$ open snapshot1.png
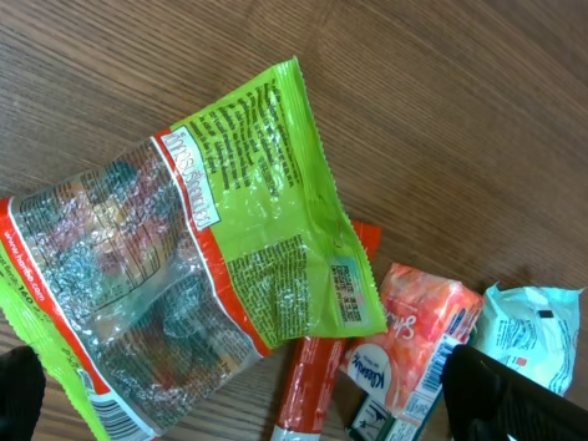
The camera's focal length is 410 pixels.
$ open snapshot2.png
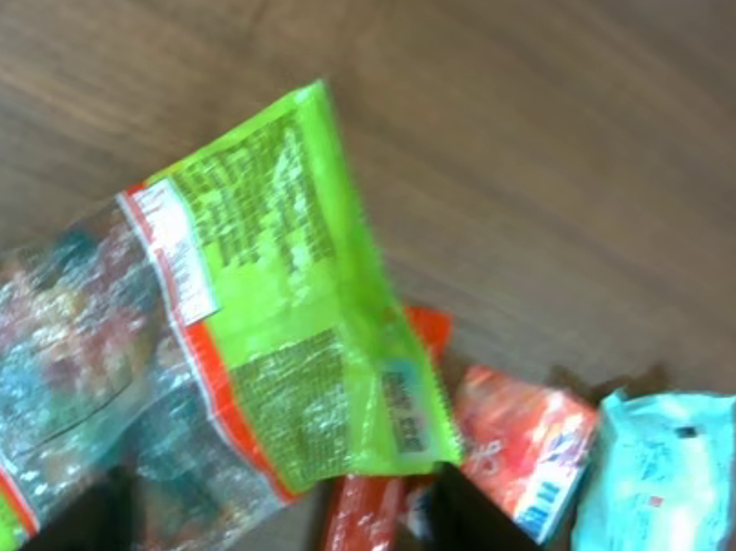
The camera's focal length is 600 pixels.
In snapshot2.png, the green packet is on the left.
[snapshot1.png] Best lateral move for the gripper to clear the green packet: right.
